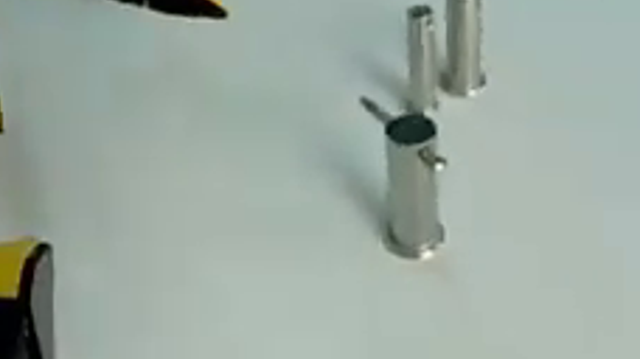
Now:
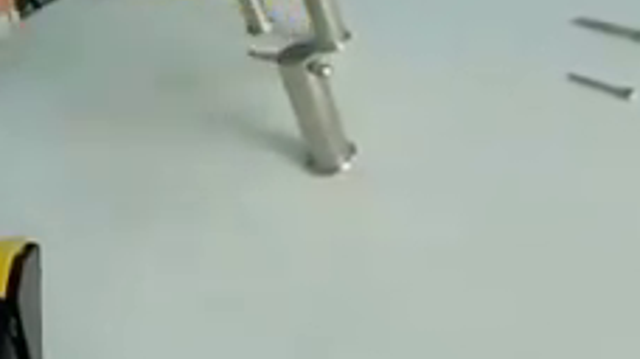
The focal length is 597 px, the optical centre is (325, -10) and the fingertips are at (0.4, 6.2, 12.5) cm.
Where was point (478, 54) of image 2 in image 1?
[614, 158]
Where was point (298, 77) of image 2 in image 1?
[404, 155]
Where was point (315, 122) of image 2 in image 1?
[411, 204]
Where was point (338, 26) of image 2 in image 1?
[475, 71]
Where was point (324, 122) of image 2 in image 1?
[420, 206]
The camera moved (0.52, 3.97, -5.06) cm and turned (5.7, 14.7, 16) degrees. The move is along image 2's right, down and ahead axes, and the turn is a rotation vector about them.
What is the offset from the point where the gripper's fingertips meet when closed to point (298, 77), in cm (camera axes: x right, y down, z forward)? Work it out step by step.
Same point in image 1: (404, 155)
Lens distortion: small
With the camera's turn undone = (404, 155) rotated by (-5.7, -14.7, -16) degrees = (304, 211)
Parallax in y = 211 - 77 = 134 px
Pixels from centre = 211 - (-10) = 221 px
Depth = (focal length * move down - pixels from centre * move ahead) / parallax = (597 * 3.97 - 221 * (-5.06)) / 134 = (2370.09 - (-1118.26)) / 134 = 3488.35 / 134 = 26.0 cm
Right of the camera = (x - centre x) * depth / focal length = (298 - 325) * 26.0 / 597 = -1.2 cm
Down from the camera = (y - centre y) * depth / focal length = (77 - (-10)) * 26.0 / 597 = 3.8 cm
Offset = (right, down, depth) - fingertips = (-1.2, 3.8, 26.0) - (0.4, 6.2, 12.5) = (-1.6, -2.4, 13.5) cm
Between the fingers? no
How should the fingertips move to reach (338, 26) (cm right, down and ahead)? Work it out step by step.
Same point in image 1: (475, 71)
Lens distortion: small
With the camera's turn undone = (475, 71) rotated by (-5.7, -14.7, -16) degrees = (346, 105)
Parallax in y = 105 - 26 = 79 px
Pixels from centre = 105 - (-10) = 115 px
Depth = (focal length * move down - pixels from centre * move ahead) / parallax = (597 * 3.97 - 115 * (-5.06)) / 79 = (2370.09 - (-581.9)) / 79 = 2951.99 / 79 = 37.4 cm
Right of the camera = (x - centre x) * depth / focal length = (338 - 325) * 37.4 / 597 = 0.8 cm
Down from the camera = (y - centre y) * depth / focal length = (26 - (-10)) * 37.4 / 597 = 2.3 cm
Offset = (right, down, depth) - fingertips = (0.8, 2.3, 37.4) - (0.4, 6.2, 12.5) = (0.4, -3.9, 24.9) cm
Between the fingers? no
